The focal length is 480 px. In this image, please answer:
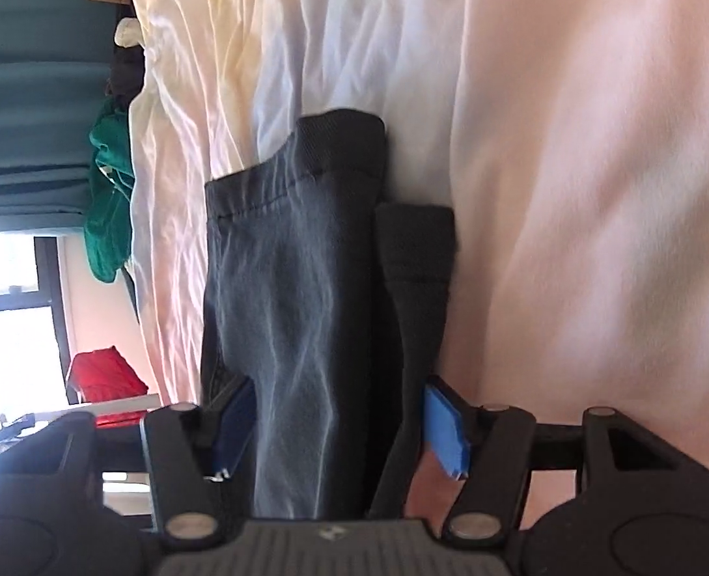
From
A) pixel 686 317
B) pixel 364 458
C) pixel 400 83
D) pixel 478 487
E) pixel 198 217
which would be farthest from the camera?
pixel 198 217

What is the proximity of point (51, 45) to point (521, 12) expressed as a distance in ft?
6.285

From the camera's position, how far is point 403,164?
18.4cm

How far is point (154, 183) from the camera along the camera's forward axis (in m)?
0.577

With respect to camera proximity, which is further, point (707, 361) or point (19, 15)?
point (19, 15)

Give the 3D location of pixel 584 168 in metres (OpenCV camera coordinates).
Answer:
(0.059, -0.030, 0.112)

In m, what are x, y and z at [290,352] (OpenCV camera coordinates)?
(-0.030, 0.030, 0.228)

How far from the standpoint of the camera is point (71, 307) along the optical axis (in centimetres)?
172.1

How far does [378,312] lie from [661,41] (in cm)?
12.0

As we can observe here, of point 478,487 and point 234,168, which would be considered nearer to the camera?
point 478,487

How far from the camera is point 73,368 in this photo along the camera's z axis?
139.3 centimetres

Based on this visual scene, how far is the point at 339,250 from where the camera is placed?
0.548 feet

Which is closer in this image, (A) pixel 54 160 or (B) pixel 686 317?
(B) pixel 686 317

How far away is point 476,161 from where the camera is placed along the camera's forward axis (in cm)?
14.5

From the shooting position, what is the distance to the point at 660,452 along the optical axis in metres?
0.071

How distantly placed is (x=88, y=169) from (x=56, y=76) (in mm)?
383

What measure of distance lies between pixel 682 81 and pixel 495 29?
0.202 feet

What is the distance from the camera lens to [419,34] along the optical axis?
0.163 metres

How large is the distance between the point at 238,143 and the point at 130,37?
119.6cm

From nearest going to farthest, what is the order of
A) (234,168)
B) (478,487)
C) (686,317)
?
(478,487)
(686,317)
(234,168)

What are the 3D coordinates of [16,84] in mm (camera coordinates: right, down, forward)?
(-1226, -737, 1346)

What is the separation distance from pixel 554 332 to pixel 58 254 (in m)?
1.955

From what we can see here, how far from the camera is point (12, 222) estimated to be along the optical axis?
1417mm
